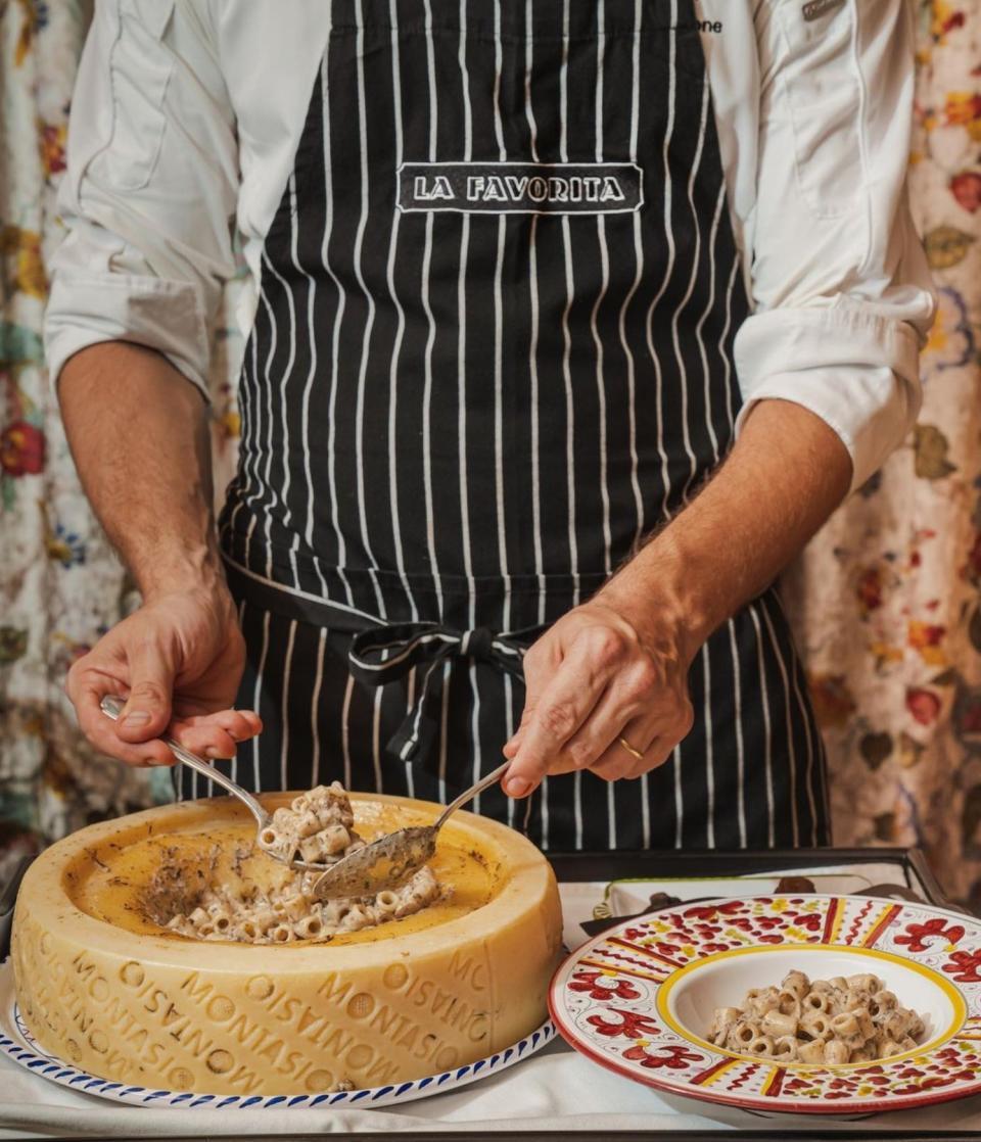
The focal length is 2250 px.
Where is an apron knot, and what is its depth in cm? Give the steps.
Pixel: (432, 670)
Endpoints: (368, 684), (544, 627)
Apparent span = √((544 − 368)² + (684 − 627)²) = 185 px
Physical span ≈ 14.5 cm
Distance from the camera = focal length × physical span ÷ apparent span = 2250 × 14.5 ÷ 185 = 176.4 cm
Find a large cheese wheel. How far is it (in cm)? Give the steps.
Pixel: (282, 986)
Endpoints: (17, 977), (556, 958)
Apparent span = √((556 − 17)² + (977 − 958)²) = 539 px
Physical span ≈ 30.9 cm
Distance from the camera = focal length × physical span ÷ apparent span = 2250 × 30.9 ÷ 539 = 129.0 cm
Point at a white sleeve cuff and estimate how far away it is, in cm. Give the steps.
Pixel: (835, 374)
Endpoints: (739, 330), (917, 413)
Apparent span = √((917 − 739)² + (413 − 330)²) = 196 px
Physical span ≈ 15.4 cm
Distance from the camera = focal length × physical span ÷ apparent span = 2250 × 15.4 ÷ 196 = 176.8 cm
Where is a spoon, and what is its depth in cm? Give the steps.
Pixel: (223, 781)
Endpoints: (106, 695), (321, 870)
Apparent span = √((321 − 106)² + (870 − 695)²) = 277 px
Physical span ≈ 18.8 cm
Distance from the camera = focal length × physical span ÷ apparent span = 2250 × 18.8 ÷ 277 = 152.7 cm
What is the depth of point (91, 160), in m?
1.93
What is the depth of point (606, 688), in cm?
148.0
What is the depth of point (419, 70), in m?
1.79
